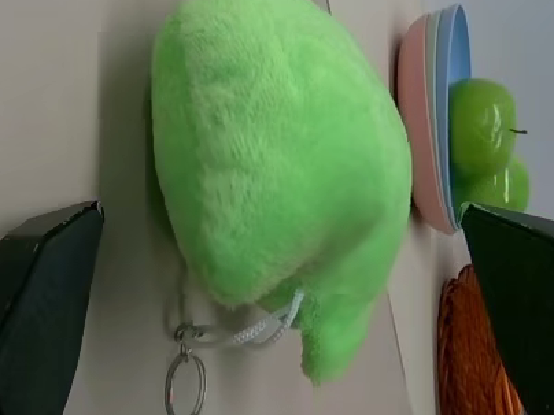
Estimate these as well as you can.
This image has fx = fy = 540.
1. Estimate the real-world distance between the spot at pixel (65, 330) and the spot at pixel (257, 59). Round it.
6 centimetres
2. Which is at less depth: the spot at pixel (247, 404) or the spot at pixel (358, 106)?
the spot at pixel (358, 106)
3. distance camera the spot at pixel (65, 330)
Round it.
8 centimetres
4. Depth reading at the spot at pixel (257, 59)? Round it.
10 centimetres
